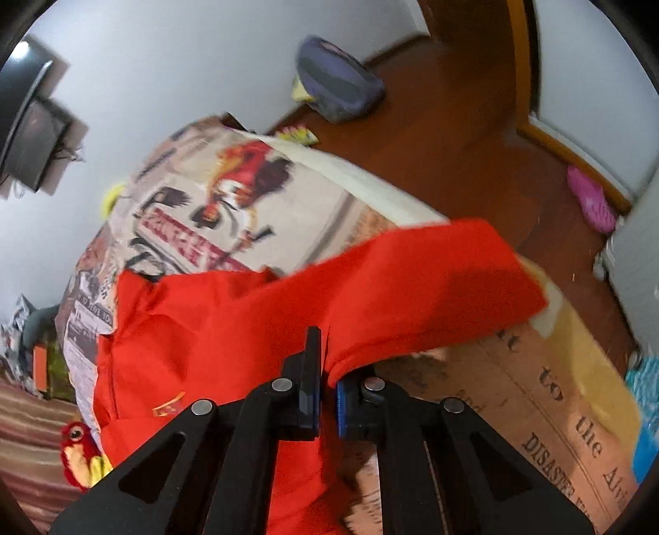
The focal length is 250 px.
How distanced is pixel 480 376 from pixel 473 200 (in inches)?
27.55

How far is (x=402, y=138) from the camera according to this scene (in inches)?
32.82

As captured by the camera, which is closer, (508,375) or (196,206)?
(508,375)

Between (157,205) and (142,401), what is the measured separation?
0.297 metres

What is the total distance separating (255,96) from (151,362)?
1.250 m

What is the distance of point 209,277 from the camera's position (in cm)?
25.6

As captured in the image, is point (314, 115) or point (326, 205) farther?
point (314, 115)

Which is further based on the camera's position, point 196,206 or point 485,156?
point 485,156

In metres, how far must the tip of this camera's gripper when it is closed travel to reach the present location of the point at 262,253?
0.160

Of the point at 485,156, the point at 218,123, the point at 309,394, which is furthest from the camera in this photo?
the point at 485,156

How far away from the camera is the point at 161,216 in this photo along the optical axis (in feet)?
1.093

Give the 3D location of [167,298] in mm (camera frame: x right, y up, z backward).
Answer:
(-184, -32, -264)

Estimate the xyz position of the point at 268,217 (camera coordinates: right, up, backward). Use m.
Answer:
(-0.060, 0.063, -0.281)

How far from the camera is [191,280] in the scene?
26.6 cm

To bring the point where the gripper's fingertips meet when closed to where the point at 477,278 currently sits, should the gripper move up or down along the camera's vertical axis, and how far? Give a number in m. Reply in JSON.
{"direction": "up", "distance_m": 0.033}

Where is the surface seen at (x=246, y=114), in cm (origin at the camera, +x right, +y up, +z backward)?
(-37.1, 79.0, -104.7)

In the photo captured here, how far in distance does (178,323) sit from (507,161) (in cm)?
96.1

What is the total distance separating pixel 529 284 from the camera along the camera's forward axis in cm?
10.3

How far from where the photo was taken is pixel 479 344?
0.114m

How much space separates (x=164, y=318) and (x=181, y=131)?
483mm

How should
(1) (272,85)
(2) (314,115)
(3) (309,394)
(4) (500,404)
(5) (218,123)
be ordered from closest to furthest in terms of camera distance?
1. (3) (309,394)
2. (4) (500,404)
3. (5) (218,123)
4. (1) (272,85)
5. (2) (314,115)

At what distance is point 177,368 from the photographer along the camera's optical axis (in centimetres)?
20.3

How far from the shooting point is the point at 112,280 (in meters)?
0.389

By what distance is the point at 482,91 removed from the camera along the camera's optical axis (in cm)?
74.0

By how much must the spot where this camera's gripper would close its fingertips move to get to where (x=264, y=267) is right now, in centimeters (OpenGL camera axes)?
(-5.6, 4.1, -11.1)

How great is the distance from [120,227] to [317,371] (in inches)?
21.56

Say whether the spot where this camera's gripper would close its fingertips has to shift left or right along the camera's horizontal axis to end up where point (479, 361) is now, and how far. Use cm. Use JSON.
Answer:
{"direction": "right", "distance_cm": 8.4}
